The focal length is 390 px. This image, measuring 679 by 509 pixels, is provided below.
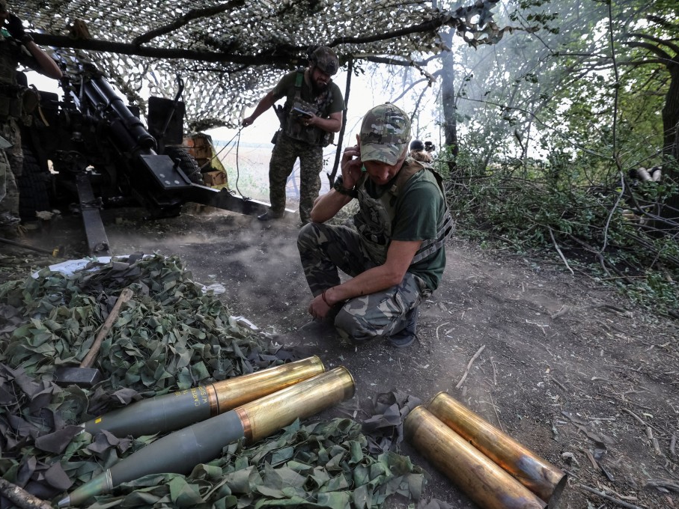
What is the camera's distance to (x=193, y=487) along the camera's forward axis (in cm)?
140

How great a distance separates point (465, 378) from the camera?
261 centimetres

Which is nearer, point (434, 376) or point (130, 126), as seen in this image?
point (434, 376)

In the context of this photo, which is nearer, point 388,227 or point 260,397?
point 260,397

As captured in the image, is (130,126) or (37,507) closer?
(37,507)

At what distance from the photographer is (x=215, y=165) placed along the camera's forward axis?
23.8 feet

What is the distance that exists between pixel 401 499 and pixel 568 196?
5177mm

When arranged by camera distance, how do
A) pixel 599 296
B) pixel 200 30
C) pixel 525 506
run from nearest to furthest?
pixel 525 506 → pixel 599 296 → pixel 200 30

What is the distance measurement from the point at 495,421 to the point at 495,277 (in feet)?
7.87

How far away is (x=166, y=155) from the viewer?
5657 mm

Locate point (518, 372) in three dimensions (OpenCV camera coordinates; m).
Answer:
(1.23, 0.81, 2.72)

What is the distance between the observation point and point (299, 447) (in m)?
1.76

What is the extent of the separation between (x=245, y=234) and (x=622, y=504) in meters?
4.50

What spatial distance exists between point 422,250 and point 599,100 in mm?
5918

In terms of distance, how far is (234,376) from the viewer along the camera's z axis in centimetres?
215

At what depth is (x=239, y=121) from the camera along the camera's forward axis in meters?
7.39

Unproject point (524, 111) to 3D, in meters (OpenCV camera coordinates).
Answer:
(2.72, -2.10, 5.84)

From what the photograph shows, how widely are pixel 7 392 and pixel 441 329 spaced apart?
2.73 m

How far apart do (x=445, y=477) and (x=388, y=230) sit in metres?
1.42

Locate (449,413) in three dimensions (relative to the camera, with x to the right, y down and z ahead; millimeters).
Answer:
(576, 836, 2066)

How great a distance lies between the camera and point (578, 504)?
182cm

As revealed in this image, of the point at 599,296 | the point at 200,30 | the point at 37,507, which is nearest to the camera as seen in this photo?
the point at 37,507

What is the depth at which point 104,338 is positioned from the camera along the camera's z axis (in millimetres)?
2019
